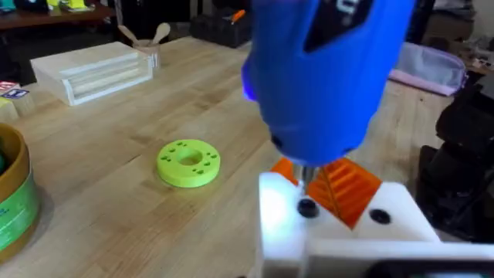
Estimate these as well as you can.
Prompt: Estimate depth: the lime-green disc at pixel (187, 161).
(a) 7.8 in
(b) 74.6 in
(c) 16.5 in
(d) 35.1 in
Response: (c) 16.5 in

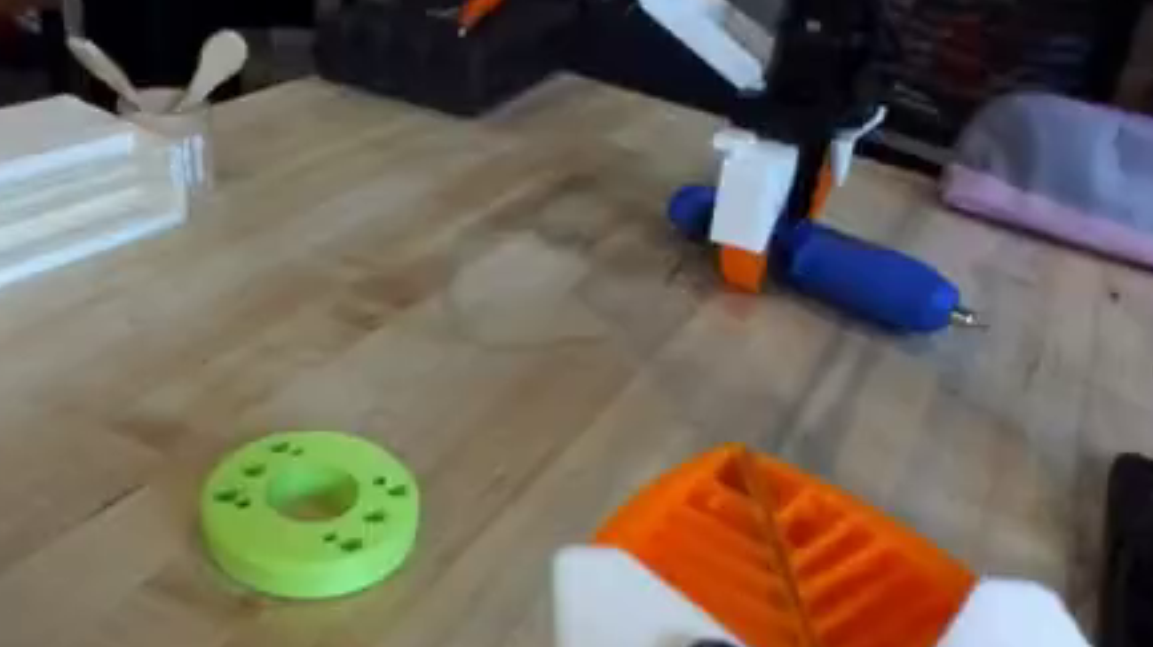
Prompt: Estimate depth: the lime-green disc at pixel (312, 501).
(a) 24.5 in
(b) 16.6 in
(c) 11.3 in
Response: (b) 16.6 in

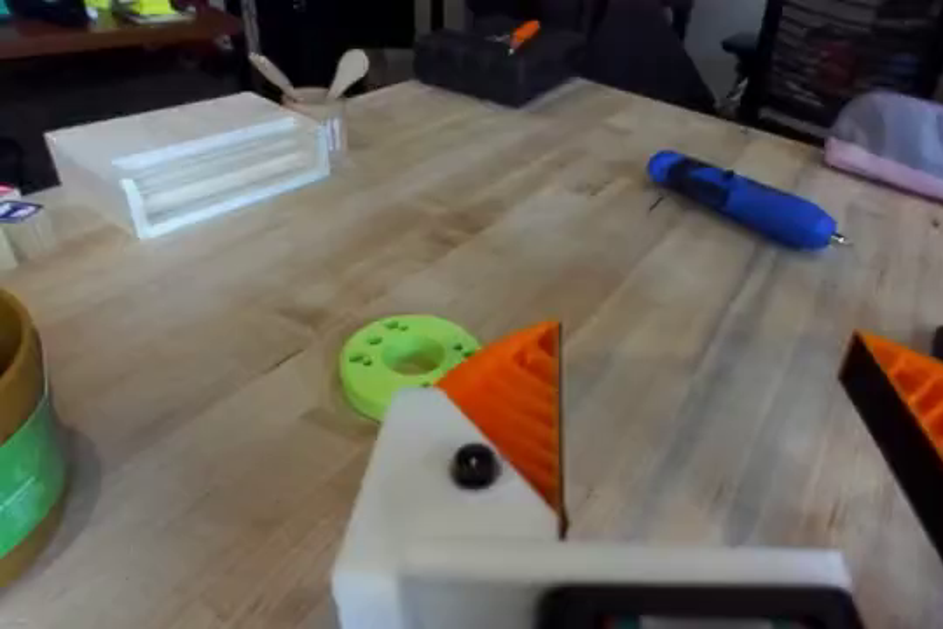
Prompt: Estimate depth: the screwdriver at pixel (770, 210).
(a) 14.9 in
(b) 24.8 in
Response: (b) 24.8 in

